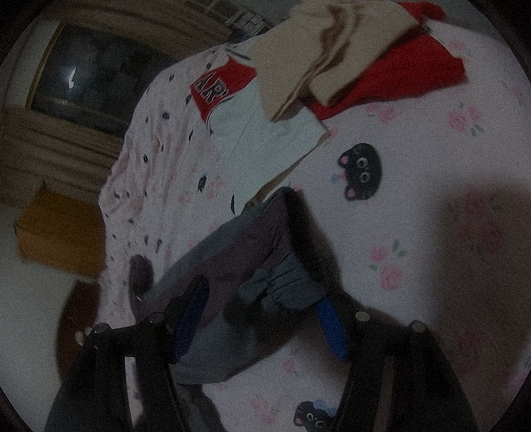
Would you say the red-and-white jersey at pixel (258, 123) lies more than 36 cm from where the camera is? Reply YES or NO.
NO

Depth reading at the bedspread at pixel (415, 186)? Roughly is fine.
~7 cm

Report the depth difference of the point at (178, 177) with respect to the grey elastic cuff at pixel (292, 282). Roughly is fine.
~27 cm

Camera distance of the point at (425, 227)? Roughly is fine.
~7 cm

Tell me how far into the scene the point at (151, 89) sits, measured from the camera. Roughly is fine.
~55 cm

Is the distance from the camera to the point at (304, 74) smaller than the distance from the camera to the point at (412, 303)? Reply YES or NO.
NO

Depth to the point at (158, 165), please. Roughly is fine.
~55 cm

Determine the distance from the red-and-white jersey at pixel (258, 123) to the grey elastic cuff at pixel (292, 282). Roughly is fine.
~13 cm

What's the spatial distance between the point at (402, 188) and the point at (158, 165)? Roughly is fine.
~63 cm

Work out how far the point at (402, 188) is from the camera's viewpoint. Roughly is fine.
~8 cm

